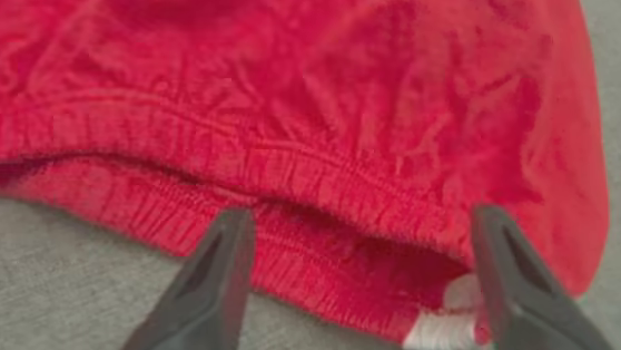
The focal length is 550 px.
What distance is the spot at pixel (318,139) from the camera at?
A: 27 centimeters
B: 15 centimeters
B

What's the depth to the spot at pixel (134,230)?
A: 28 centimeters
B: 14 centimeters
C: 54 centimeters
B

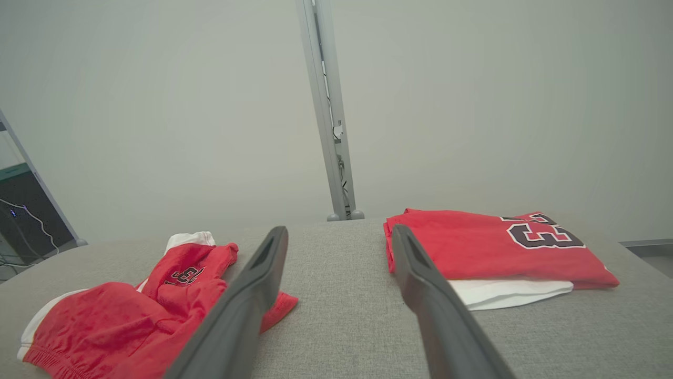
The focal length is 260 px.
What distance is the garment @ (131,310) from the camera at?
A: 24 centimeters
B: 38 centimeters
A

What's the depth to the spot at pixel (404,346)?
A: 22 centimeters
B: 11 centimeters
A

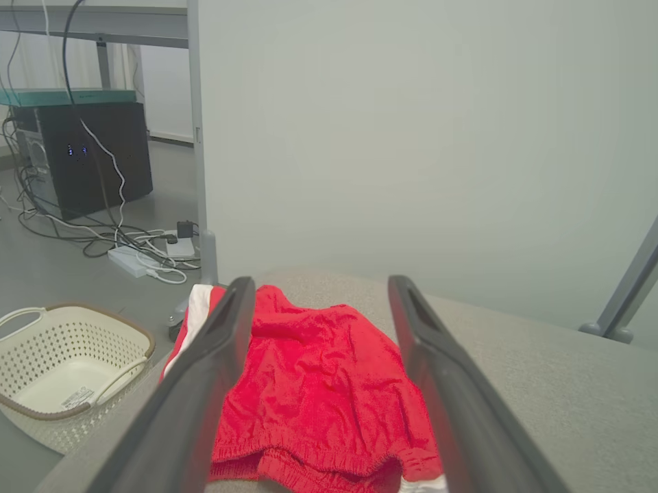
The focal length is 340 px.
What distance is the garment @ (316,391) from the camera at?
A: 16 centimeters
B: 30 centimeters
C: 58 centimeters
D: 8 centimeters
B

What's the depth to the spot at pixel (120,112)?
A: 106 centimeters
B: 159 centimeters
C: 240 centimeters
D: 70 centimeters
B

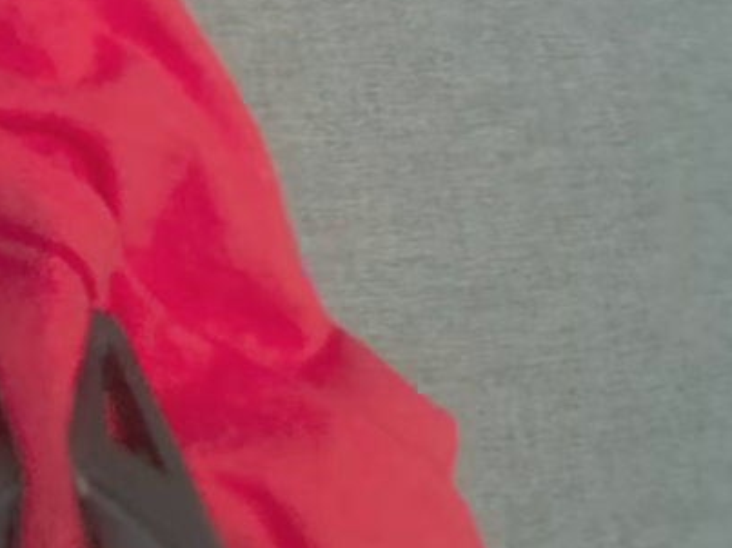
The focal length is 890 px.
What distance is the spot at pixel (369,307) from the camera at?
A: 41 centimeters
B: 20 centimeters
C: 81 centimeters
B

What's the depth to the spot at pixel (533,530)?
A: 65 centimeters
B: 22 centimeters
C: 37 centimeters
B

